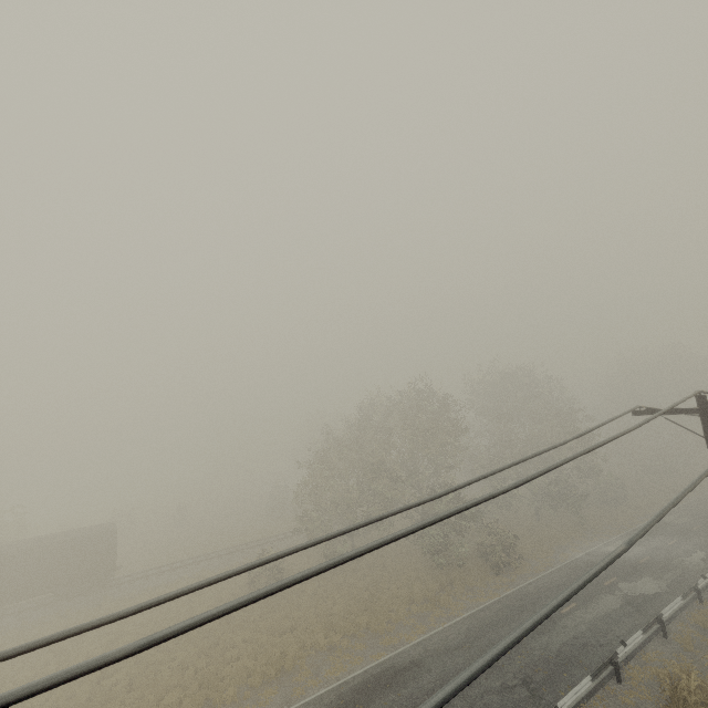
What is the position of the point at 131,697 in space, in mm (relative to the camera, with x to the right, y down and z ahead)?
(-10921, 16829, 17344)

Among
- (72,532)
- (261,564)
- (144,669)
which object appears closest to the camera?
(261,564)

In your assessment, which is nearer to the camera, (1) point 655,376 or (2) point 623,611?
(2) point 623,611

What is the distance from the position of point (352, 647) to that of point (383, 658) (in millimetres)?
2094

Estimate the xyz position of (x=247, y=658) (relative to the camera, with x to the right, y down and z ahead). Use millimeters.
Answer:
(-5923, 16909, 19641)

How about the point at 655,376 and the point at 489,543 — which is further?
the point at 655,376

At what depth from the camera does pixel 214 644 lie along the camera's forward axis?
21.4m

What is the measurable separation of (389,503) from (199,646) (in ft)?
50.8

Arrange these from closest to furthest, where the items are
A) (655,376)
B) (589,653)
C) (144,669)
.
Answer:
(589,653)
(144,669)
(655,376)

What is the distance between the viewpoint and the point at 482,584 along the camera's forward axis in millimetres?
25297

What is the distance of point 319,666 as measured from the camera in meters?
18.5

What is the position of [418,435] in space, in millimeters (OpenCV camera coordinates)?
(5322, 6686, 29109)

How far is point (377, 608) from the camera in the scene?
74.8ft

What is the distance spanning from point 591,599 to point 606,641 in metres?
4.17

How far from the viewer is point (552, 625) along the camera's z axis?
19.6 metres

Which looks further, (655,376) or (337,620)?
(655,376)

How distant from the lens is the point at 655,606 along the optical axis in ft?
67.4

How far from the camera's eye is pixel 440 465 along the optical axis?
113 feet
